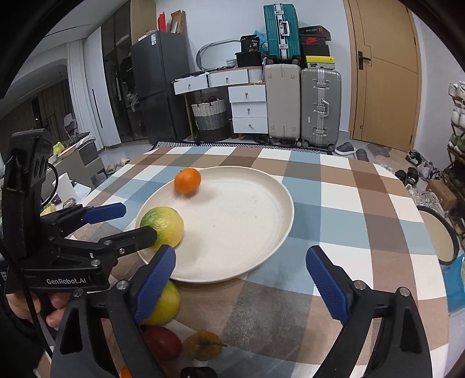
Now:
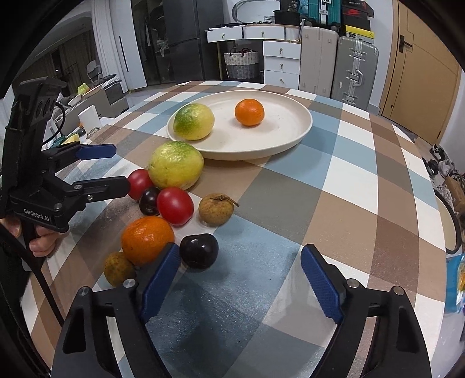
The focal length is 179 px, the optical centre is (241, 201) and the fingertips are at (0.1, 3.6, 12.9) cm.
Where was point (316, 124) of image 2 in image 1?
[297, 197]
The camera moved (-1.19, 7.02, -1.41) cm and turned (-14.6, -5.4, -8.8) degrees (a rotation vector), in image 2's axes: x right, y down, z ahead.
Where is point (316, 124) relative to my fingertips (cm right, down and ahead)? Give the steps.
In image 1: (297, 197)
Lens distortion: too large to triangulate
Estimated depth ~ 24.4 cm
Right of the camera ~ 11.8 cm
Down from the camera ~ -12.0 cm
Offset = (right, down, depth) - fingertips = (11.8, -12.0, 24.4) - (0.1, 3.6, 12.9) = (11.7, -15.6, 11.5) cm
If I closed now, would that point be between the fingertips? no
